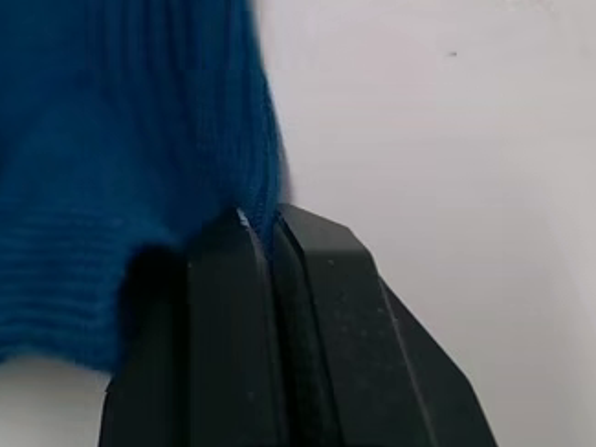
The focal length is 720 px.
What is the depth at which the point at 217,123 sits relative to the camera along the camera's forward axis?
0.102 meters

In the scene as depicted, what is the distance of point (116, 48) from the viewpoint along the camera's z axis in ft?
0.340

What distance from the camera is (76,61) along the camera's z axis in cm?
10.2

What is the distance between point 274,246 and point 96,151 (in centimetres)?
3.0

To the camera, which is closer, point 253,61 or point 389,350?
point 389,350

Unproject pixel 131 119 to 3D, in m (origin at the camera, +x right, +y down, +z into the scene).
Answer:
(-0.024, -0.015, 0.100)

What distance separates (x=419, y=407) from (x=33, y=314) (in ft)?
0.153

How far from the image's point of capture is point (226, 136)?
3.99 inches

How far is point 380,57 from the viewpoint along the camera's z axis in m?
0.114

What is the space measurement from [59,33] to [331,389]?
0.070 meters

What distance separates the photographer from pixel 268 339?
0.066m

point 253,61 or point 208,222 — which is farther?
point 253,61

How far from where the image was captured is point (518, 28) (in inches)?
4.72

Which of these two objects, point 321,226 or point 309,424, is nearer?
point 309,424

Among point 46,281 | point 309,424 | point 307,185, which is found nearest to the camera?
point 309,424

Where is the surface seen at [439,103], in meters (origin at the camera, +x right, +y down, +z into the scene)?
(0.022, -0.019, 0.114)

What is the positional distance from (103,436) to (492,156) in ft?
0.246

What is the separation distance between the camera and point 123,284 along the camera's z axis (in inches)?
3.26

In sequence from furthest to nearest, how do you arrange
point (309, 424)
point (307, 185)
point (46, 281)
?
point (307, 185) > point (46, 281) > point (309, 424)

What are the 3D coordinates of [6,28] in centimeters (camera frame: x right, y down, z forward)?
(-4.5, -3.0, 10.3)

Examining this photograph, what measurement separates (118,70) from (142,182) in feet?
0.066

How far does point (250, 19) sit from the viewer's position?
0.111 meters

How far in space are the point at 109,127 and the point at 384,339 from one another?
0.051m
